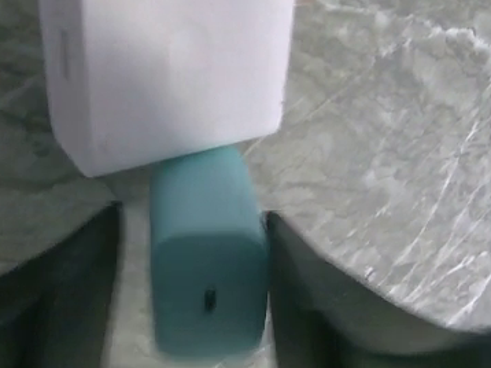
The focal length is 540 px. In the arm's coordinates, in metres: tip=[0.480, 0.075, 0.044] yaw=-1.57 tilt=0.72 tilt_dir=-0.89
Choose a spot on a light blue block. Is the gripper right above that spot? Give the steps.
Light blue block: pixel (207, 228)
Where the gripper would land: (192, 221)
Error right in the image ≈ -0.012 m (measured parallel to the ground, though from here the point appears right of the landing spot)
Error up in the image ≈ 0.016 m
Image right, in the arm's axes = (cos(yaw), sin(yaw)) = (cos(-1.57), sin(-1.57)) = (0.001, -1.000)
Image up, in the arm's axes = (-sin(yaw), cos(yaw)) = (1.000, 0.001)
Move = error right × image right + error up × image up = -0.012 × (0.001, -1.000) + 0.016 × (1.000, 0.001) = (0.016, 0.012) m
Target = tip + move = (0.480, 0.075) + (0.016, 0.012) = (0.496, 0.087) m
Length of the move = √(0.016² + 0.012²) = 0.02000 m
Lined up (within 0.02 m)? 0.02000 ≥ 0.02, so no
